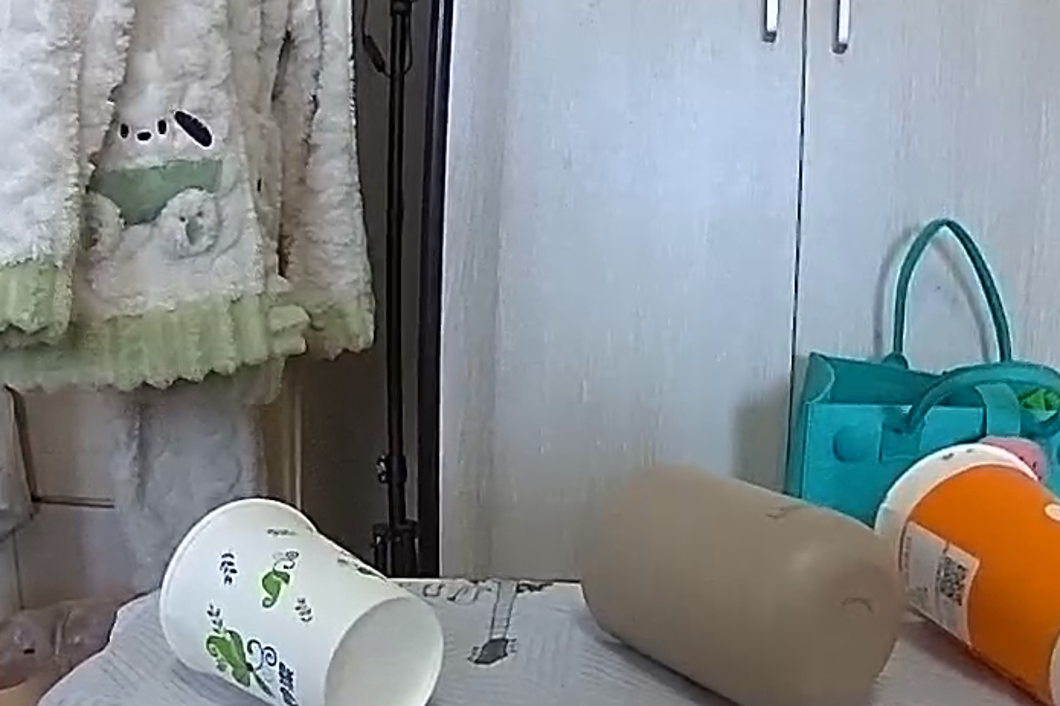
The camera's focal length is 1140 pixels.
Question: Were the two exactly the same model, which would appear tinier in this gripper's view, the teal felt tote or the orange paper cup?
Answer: the teal felt tote

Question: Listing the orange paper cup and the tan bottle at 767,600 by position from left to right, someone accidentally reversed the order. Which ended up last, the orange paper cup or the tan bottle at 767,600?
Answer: the tan bottle

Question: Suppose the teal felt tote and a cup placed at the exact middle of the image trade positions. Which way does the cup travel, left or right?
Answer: right

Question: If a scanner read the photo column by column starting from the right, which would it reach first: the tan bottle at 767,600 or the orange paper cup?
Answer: the orange paper cup

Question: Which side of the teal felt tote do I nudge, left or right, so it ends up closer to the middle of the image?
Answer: right

